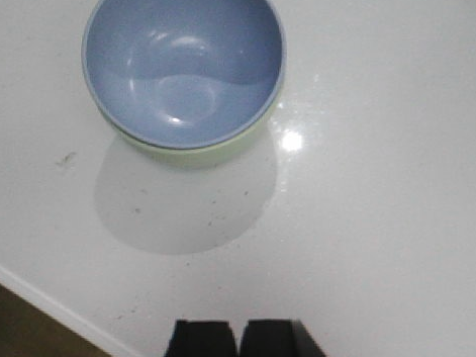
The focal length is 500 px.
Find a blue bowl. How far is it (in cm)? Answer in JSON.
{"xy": [184, 68], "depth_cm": 39.2}
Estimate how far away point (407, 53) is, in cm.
41.8
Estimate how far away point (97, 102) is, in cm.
32.6
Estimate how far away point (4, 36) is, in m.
0.446
